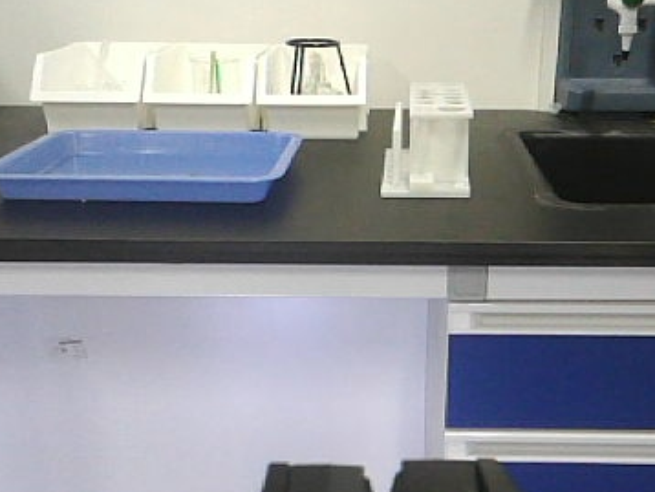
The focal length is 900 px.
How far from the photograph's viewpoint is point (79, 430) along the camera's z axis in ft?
4.480

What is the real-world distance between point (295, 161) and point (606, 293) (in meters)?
0.462

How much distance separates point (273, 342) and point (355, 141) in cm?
31.2

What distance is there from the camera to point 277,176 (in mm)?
971

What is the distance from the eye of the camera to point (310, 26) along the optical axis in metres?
1.527

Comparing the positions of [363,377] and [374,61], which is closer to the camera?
[363,377]

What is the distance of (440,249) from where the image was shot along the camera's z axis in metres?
0.851

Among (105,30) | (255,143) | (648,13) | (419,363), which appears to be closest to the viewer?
(255,143)

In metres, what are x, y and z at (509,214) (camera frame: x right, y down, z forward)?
(0.189, -0.032, 0.925)

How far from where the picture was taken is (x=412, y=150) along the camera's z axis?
1017mm

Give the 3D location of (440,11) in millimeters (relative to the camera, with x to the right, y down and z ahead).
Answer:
(187, -385, 1499)

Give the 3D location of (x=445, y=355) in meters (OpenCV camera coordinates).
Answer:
(0.121, 0.112, 0.907)

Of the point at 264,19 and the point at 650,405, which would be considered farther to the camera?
the point at 264,19

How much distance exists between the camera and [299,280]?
878 mm

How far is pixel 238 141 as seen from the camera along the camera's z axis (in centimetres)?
118.8

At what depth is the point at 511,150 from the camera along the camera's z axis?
4.002ft

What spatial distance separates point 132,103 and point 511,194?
58.1 cm

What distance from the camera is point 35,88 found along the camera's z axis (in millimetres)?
1323

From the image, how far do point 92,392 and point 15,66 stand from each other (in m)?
0.608

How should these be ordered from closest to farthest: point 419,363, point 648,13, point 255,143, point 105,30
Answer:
point 255,143 → point 419,363 → point 648,13 → point 105,30

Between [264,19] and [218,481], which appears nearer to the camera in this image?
[218,481]

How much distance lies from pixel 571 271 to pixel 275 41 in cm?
84.0

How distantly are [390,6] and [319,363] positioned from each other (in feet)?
2.003
